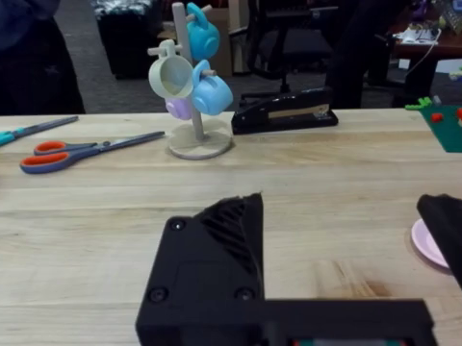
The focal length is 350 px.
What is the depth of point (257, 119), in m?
0.582
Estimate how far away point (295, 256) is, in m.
0.376
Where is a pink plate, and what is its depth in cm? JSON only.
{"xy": [420, 239], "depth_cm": 38.0}
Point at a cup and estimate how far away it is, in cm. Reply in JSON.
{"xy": [212, 95], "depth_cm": 47.3}
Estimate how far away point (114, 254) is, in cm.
38.0
